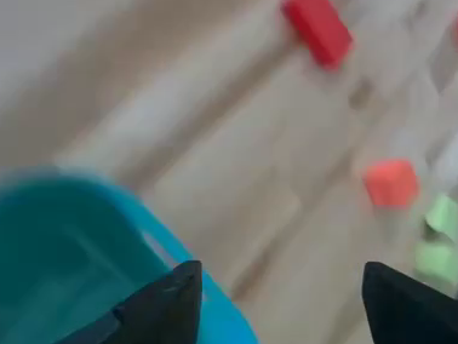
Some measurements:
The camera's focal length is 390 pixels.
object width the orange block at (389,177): 4.0 cm
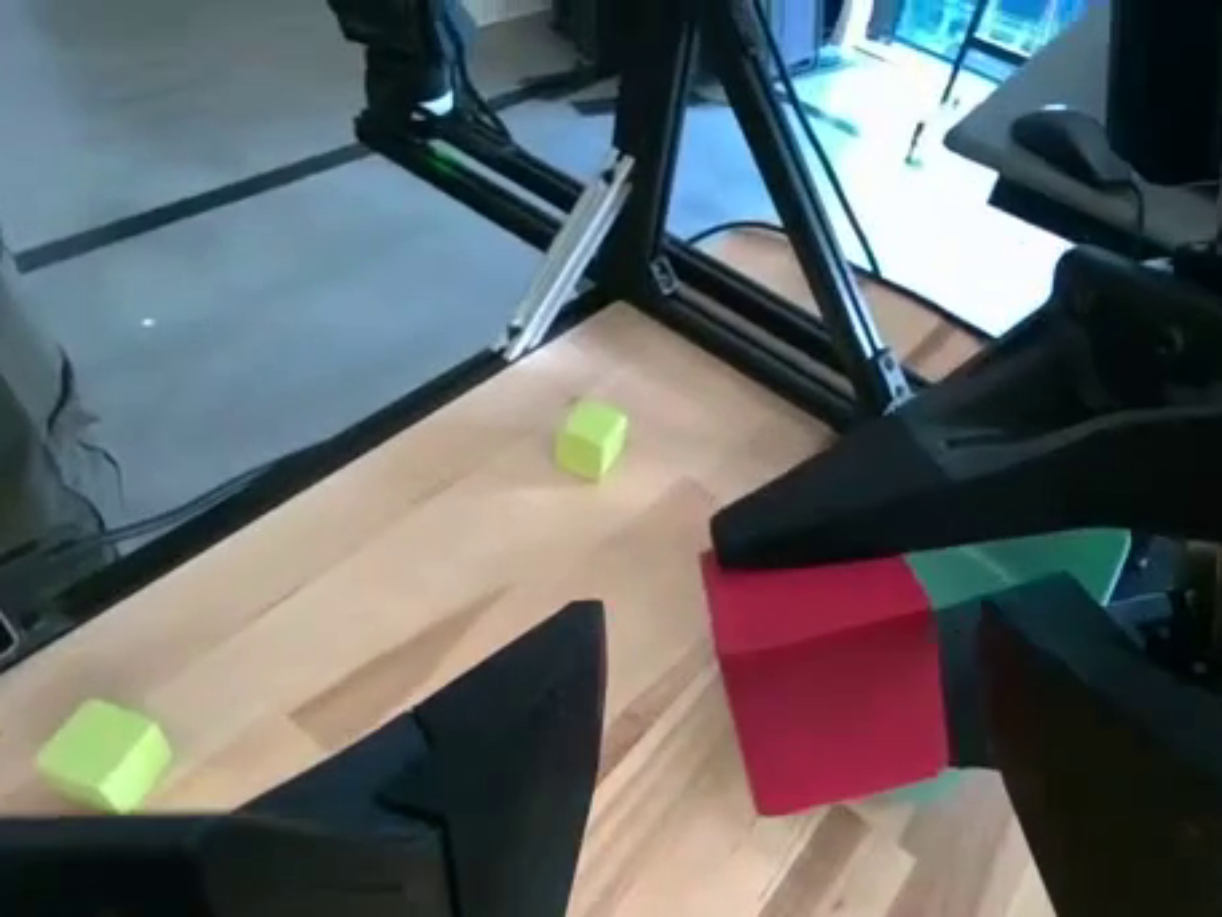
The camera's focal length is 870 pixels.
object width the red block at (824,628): 2.9 cm
